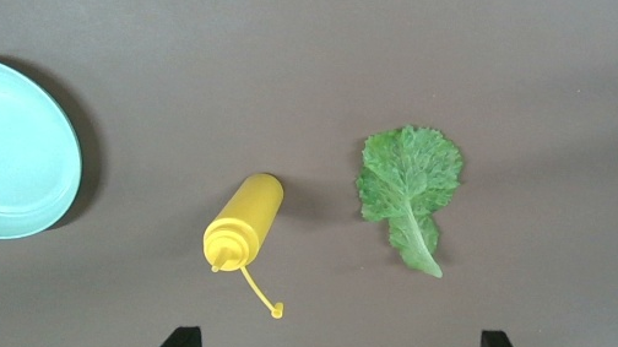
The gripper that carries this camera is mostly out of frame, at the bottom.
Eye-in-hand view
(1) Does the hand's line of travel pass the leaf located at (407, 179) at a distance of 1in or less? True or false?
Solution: False.
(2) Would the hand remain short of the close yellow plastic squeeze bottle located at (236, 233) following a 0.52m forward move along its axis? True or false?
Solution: False.
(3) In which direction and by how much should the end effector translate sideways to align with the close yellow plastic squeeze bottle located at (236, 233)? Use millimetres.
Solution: Around 100mm to the left.
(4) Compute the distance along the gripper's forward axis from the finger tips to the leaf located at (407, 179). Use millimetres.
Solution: About 352mm, forward only.
